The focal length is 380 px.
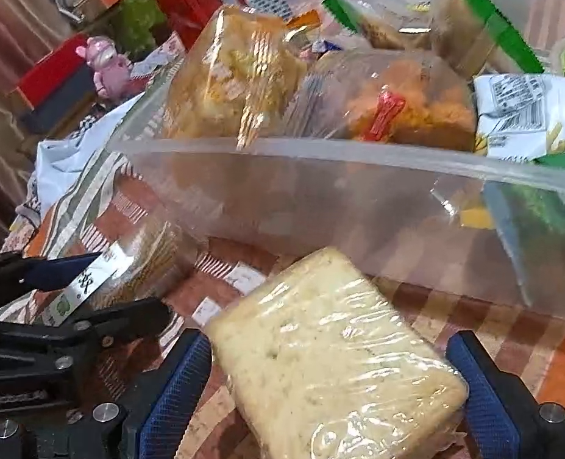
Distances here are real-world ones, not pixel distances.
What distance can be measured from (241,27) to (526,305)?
0.487 feet

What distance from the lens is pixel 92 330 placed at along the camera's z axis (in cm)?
14.5

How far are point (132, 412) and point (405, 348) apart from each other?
0.07 meters

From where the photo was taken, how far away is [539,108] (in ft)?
0.34

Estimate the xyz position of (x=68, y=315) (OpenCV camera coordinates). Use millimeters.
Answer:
(-109, 41, 164)

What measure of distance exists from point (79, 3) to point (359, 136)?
5.426ft

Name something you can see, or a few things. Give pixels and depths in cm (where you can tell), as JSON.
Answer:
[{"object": "clear bin", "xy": [459, 191]}, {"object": "wrapped cracker block", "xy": [337, 410], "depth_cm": 9.0}]

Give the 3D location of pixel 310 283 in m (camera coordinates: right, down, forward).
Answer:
(0.009, 0.017, 0.122)

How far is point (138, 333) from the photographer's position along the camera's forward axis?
164mm

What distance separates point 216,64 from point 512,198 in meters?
0.10

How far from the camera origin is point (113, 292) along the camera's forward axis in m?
0.17

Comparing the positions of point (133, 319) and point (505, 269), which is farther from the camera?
point (133, 319)

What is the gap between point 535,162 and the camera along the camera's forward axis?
0.10 meters

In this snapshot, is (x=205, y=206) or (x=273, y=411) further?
(x=205, y=206)

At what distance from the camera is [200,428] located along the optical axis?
13.3cm

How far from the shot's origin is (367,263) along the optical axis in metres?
0.14

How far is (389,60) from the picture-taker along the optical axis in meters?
0.14

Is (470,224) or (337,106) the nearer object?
(470,224)
